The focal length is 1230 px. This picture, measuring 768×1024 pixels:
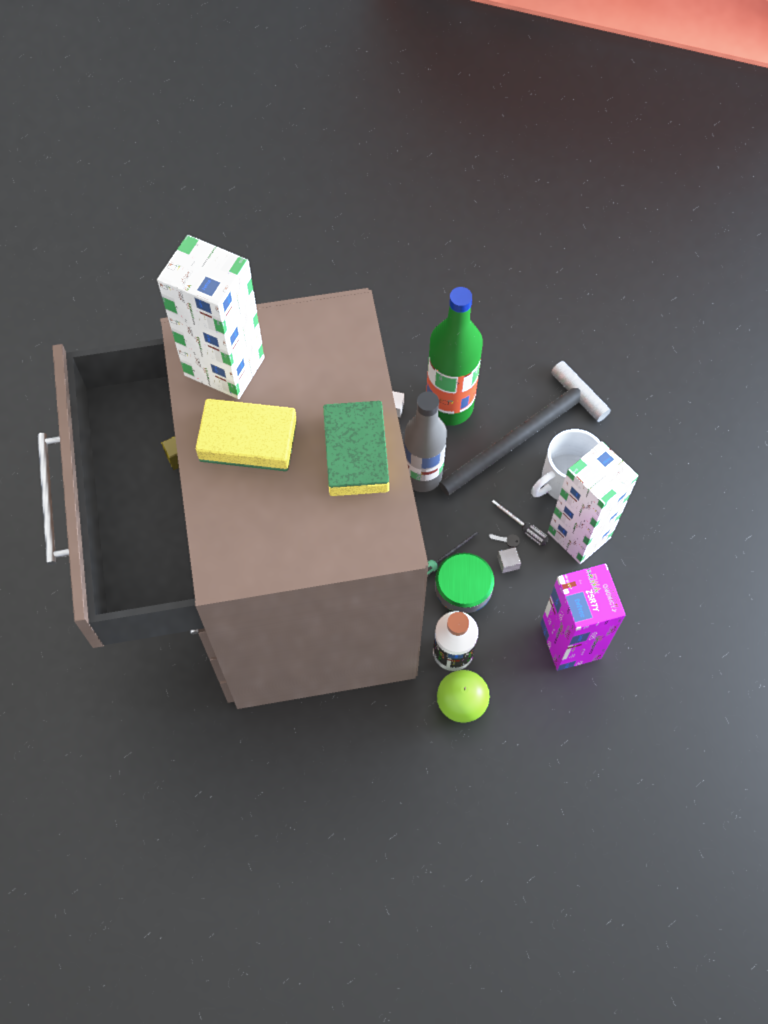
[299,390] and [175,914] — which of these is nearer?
[299,390]

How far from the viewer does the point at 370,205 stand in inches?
82.47

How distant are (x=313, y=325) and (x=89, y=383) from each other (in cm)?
30.4

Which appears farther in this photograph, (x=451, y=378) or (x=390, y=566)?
(x=451, y=378)

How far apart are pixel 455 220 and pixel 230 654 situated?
0.932 metres

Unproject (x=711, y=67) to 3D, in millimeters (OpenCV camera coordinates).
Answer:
(593, -804, 2222)

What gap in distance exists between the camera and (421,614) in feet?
4.965

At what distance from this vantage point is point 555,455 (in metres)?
1.890

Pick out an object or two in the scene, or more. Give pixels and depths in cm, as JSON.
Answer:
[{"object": "bottle", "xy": [455, 360], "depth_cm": 174.9}]

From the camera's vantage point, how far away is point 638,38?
88.58 inches

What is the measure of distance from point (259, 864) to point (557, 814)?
410 millimetres

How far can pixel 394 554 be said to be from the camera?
136.8 centimetres

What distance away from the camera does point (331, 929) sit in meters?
1.618

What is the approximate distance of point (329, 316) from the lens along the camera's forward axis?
4.904ft

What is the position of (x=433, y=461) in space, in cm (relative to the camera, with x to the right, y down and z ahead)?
(7.2, -7.3, 178.6)

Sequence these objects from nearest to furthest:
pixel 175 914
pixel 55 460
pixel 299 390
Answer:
pixel 299 390 < pixel 175 914 < pixel 55 460

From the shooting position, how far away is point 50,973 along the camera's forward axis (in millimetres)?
1595

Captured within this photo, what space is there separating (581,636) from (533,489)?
27.8 cm
